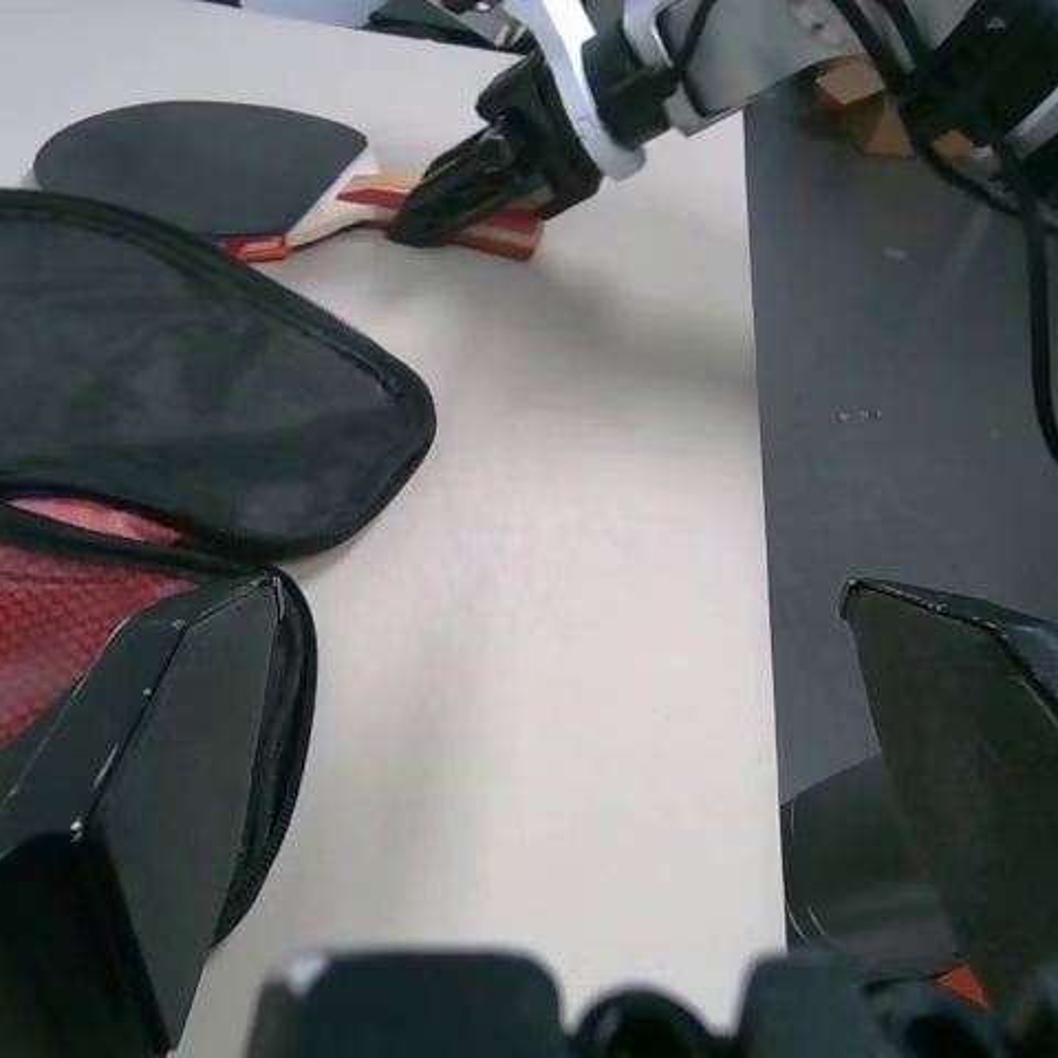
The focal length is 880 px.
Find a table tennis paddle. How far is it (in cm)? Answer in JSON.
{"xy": [265, 181], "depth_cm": 42.0}
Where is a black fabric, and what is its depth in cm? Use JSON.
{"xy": [5, 342], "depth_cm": 30.2}
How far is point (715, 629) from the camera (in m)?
0.267
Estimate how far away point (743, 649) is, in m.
0.263
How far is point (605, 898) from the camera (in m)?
0.207
